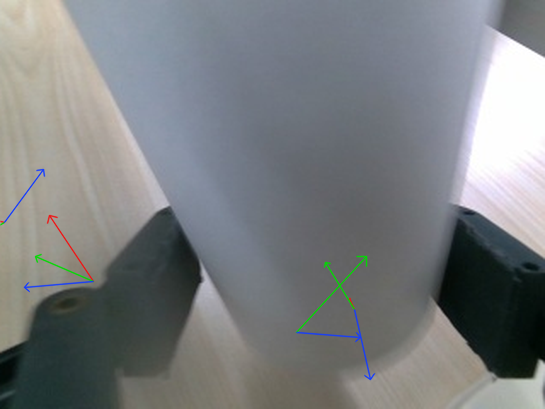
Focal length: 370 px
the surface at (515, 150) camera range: 26.5cm
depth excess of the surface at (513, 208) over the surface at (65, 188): 4.0cm
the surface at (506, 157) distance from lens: 25.6cm
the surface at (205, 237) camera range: 6.5cm
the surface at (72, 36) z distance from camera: 27.7cm
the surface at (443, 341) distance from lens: 15.0cm
